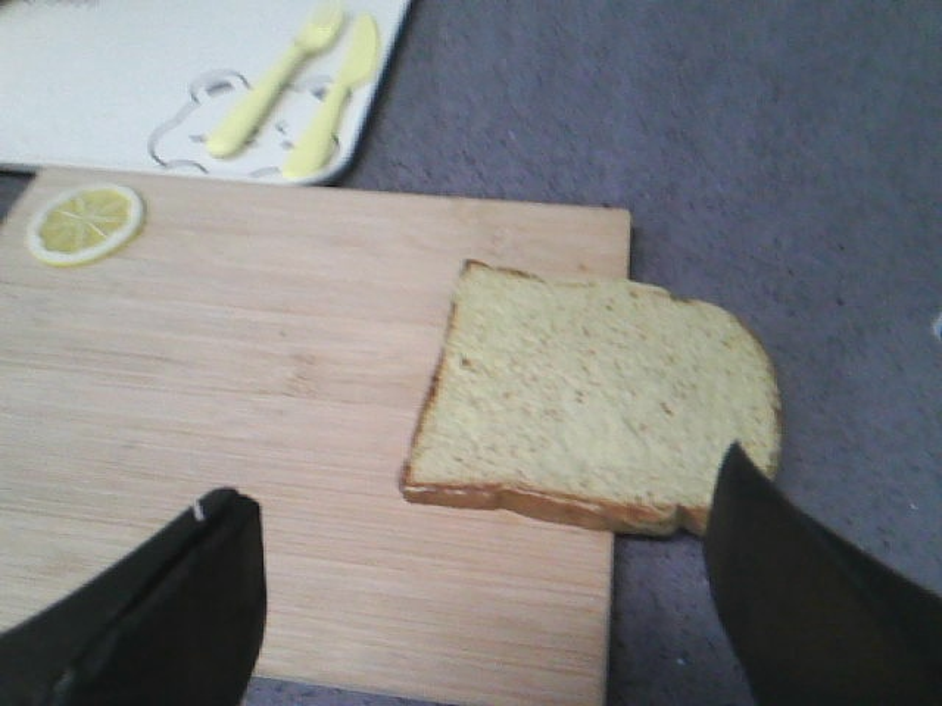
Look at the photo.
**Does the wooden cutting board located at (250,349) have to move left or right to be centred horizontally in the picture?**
Right

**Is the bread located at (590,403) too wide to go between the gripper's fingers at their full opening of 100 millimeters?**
Yes

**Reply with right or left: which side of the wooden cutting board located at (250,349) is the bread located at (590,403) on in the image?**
Right

